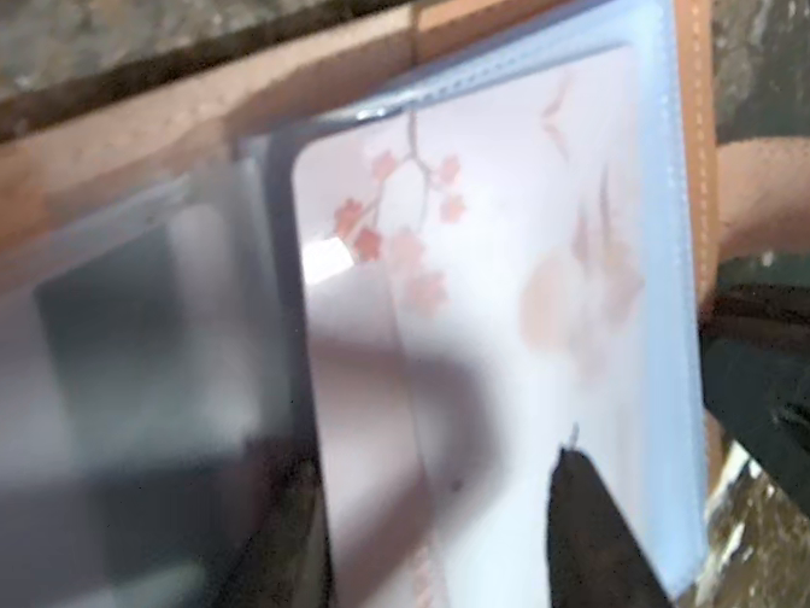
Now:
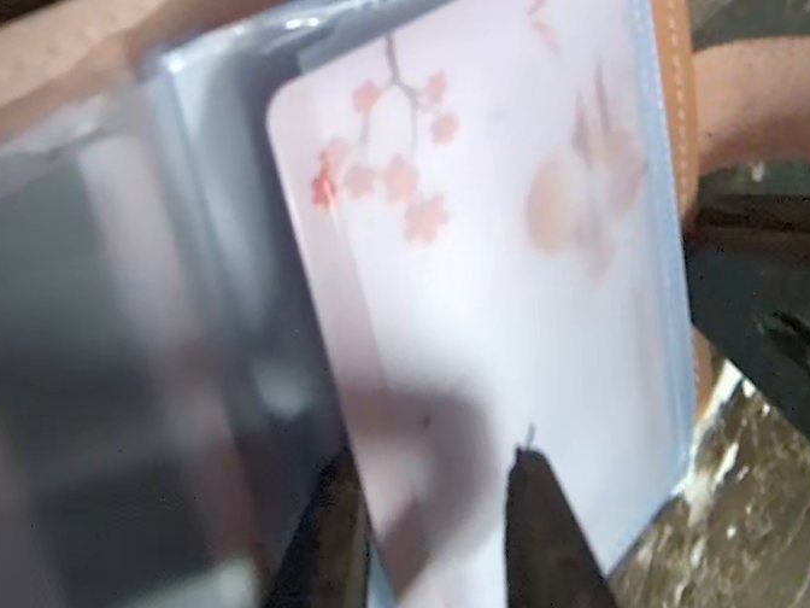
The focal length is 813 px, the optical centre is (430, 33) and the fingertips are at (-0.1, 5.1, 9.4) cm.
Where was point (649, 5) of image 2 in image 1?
[678, 104]
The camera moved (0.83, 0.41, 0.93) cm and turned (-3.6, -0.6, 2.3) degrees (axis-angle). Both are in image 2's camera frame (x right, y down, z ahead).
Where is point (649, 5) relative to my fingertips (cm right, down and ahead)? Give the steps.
Match in image 1: (678, 104)
Lens distortion: small
Without the rotation = (678, 104) rotated by (3.6, 0.6, -2.3) degrees = (688, 43)
Shift in x = 688 - 649 = 39 px
Pixels from centre = 688 - 430 = 258 px
Depth = (focal length * move right - pixels from centre * move ahead) / shift = (813 * 0.83 - 258 * 0.93) / 39 = (674.79 - 239.94) / 39 = 434.85 / 39 = 11.2 cm
Right of the camera = (x - centre x) * depth / focal length = (649 - 430) * 11.2 / 813 = 3.0 cm
Down from the camera = (y - centre y) * depth / focal length = (5 - 33) * 11.2 / 813 = -0.4 cm
Offset = (right, down, depth) - fingertips = (3.0, -0.4, 11.2) - (-0.1, 5.1, 9.4) = (3.1, -5.5, 1.8) cm
Between the fingers? no
